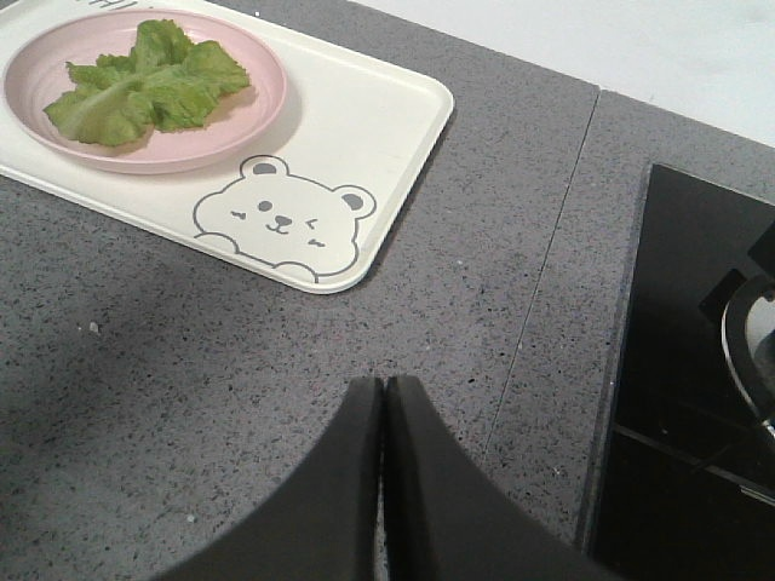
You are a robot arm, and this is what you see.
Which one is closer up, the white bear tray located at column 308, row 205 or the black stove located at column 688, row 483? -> black stove
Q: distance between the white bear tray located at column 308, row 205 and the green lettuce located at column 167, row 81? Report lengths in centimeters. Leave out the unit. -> 14.3
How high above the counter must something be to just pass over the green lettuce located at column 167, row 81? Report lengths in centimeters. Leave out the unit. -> 4.2
